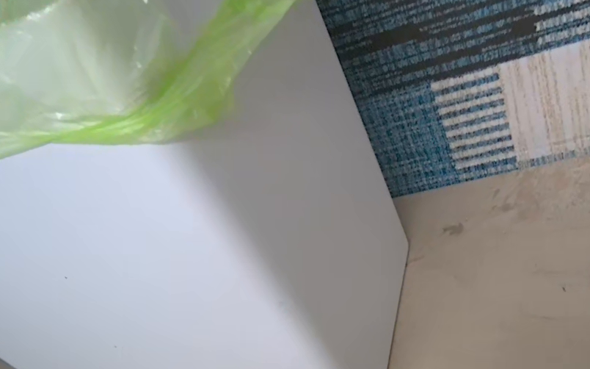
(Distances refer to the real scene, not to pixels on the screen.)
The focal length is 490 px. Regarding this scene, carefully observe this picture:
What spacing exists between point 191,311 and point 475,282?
245 mm

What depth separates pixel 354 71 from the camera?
1.709 feet

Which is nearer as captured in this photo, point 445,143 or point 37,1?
point 37,1

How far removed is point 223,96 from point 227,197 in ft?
0.144

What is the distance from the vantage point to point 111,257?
285mm

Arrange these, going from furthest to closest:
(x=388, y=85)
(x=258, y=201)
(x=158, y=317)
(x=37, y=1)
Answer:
(x=388, y=85), (x=37, y=1), (x=158, y=317), (x=258, y=201)

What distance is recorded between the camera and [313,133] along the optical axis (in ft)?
1.094

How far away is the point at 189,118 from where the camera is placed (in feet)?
0.744

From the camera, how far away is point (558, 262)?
38.3 centimetres

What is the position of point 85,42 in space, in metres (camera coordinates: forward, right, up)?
(0.205, -0.073, 0.047)

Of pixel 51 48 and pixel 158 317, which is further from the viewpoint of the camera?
pixel 158 317

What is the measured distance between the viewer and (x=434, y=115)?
51.7 cm

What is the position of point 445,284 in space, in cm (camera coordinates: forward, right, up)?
(43.0, 13.8, -8.6)

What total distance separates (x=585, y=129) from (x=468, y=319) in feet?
0.769

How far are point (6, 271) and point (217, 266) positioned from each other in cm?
13.9

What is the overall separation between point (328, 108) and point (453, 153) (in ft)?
0.763

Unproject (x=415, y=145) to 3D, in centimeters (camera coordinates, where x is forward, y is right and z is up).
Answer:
(54.4, 13.8, 4.1)

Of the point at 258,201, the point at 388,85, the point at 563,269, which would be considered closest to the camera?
the point at 258,201

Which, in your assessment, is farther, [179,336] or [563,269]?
[563,269]

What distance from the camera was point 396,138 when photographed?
0.548 meters

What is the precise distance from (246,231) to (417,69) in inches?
12.12

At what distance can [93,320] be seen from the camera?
13.32 inches

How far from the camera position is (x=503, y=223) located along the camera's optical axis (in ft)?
1.463
